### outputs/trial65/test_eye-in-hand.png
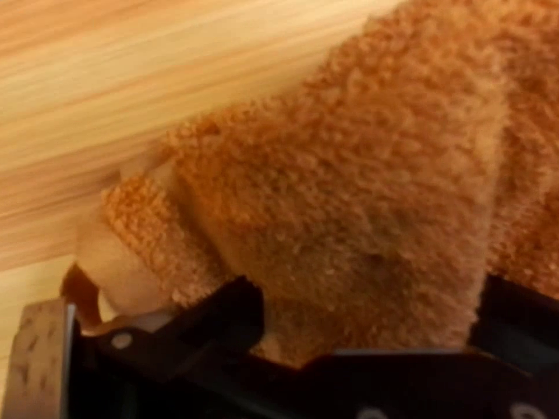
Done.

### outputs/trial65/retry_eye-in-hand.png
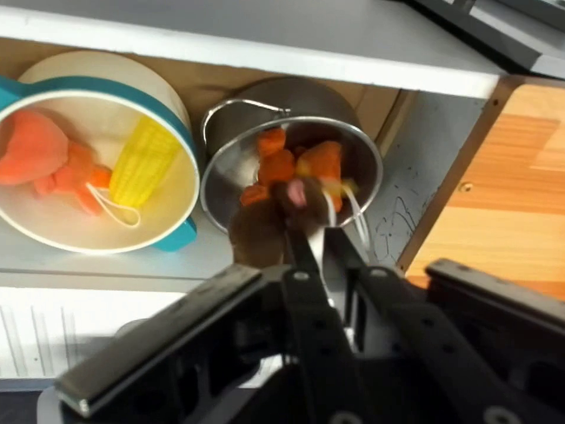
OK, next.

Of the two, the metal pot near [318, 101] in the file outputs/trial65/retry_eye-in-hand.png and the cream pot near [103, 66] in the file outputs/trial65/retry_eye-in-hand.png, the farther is the metal pot.
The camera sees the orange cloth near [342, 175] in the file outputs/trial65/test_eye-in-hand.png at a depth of 11 centimeters.
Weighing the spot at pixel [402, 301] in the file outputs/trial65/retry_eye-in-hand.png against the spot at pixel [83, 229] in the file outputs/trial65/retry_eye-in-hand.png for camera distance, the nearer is the spot at pixel [402, 301] in the file outputs/trial65/retry_eye-in-hand.png.
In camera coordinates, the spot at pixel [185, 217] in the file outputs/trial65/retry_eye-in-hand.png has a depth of 28 centimeters.
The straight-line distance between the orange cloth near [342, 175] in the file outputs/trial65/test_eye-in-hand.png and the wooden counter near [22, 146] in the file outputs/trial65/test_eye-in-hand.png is 10 centimeters.
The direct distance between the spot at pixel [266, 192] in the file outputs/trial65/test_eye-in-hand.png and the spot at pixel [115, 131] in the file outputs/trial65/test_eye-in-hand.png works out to 5 centimeters.
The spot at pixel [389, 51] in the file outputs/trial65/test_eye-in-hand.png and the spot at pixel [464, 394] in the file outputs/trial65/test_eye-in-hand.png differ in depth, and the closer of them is the spot at pixel [464, 394] in the file outputs/trial65/test_eye-in-hand.png.
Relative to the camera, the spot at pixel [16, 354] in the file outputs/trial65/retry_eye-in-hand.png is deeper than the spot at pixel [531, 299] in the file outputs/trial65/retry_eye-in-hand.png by 17 centimeters.
